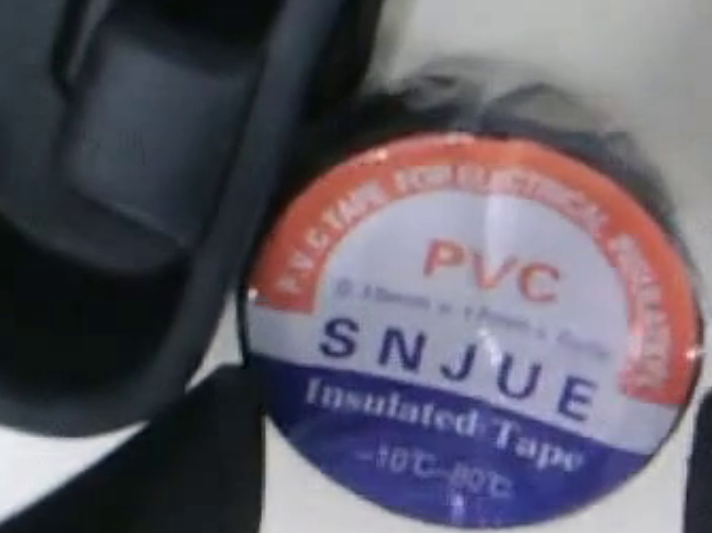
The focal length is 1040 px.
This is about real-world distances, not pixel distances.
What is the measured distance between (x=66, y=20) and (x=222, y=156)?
0.03 m

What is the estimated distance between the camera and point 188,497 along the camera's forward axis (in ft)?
0.31

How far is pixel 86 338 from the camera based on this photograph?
12.2 centimetres

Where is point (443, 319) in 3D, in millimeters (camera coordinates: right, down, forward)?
(9, 6, 112)

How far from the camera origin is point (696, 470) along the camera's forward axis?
116mm

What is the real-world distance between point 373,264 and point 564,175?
22 mm

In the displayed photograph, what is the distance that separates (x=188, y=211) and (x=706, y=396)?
2.33 inches

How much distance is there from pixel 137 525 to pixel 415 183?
43mm

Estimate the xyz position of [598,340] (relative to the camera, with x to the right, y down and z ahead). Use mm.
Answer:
(26, 8, 110)

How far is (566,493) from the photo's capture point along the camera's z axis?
11.7cm

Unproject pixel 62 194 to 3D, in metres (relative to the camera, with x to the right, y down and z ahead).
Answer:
(-0.035, -0.009, 0.128)

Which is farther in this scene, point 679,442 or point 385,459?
point 679,442

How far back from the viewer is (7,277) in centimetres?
12.5

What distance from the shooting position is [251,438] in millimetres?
117

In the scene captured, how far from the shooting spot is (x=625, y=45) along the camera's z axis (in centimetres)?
12.0

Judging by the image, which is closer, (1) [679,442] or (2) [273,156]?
(2) [273,156]

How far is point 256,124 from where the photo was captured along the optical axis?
0.344ft

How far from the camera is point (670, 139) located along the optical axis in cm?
12.4

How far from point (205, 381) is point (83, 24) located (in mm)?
43
